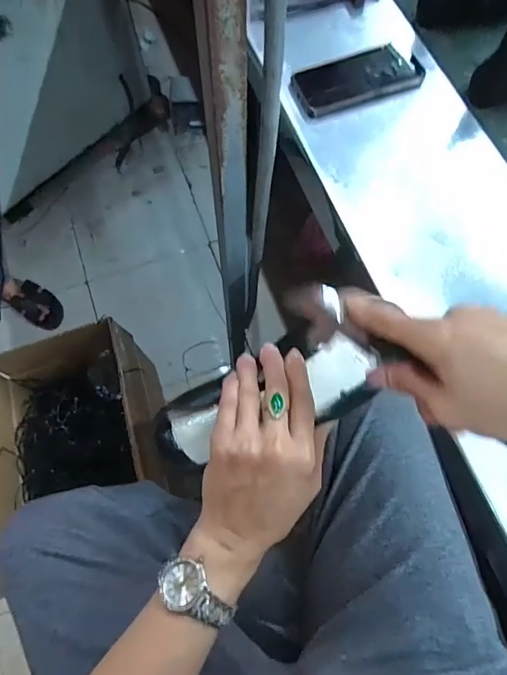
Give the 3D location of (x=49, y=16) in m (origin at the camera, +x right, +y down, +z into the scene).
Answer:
(-0.485, -0.765, 1.034)

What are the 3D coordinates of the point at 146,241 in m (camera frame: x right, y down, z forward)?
(-0.341, -0.305, 1.401)

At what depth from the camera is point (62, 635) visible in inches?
16.69

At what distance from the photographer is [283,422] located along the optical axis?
0.999 feet

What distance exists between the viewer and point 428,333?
253 mm

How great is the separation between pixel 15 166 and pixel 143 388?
2.376ft

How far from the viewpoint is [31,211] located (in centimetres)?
141.0

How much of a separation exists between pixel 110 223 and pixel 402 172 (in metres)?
1.091

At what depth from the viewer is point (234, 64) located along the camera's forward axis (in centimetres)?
32.3

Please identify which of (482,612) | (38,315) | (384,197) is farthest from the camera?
(38,315)

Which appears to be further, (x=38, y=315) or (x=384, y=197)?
(x=38, y=315)

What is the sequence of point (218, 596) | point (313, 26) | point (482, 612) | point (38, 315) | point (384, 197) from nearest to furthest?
point (218, 596)
point (482, 612)
point (384, 197)
point (313, 26)
point (38, 315)

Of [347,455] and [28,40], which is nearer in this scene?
[347,455]

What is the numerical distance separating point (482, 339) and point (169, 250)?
49.19 inches

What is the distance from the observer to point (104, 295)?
1347 mm

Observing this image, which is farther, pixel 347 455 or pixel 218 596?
pixel 347 455

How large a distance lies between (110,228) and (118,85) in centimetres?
41.9

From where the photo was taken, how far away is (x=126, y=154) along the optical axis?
1.488 meters

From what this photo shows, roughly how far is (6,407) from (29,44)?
85.8cm

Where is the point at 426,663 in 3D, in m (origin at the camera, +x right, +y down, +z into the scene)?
(0.148, 0.280, 0.385)

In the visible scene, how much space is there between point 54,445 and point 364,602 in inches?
29.74

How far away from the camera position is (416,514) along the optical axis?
0.426 m

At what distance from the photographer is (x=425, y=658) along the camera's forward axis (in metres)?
0.387
